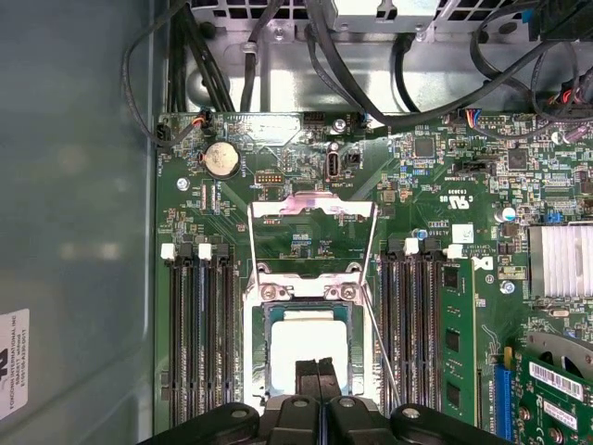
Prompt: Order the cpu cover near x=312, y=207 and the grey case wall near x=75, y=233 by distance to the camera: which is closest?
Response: the grey case wall

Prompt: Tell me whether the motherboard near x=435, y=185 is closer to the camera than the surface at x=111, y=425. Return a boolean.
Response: false

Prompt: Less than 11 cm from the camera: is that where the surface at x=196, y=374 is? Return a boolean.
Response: false

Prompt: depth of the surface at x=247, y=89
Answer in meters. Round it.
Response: 0.24 m

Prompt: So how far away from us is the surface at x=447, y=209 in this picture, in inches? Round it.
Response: 9 in

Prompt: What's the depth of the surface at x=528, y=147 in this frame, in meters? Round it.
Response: 0.23 m

